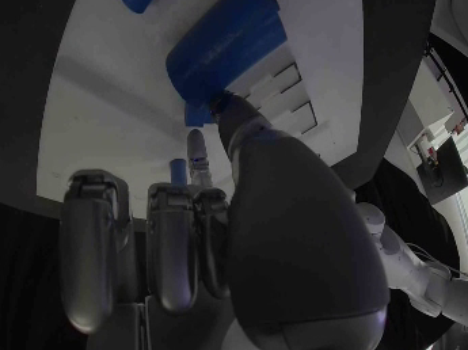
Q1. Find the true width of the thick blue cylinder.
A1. The estimated width of the thick blue cylinder is 3.1 cm.

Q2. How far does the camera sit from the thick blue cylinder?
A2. The depth of the thick blue cylinder is 8.0 cm.

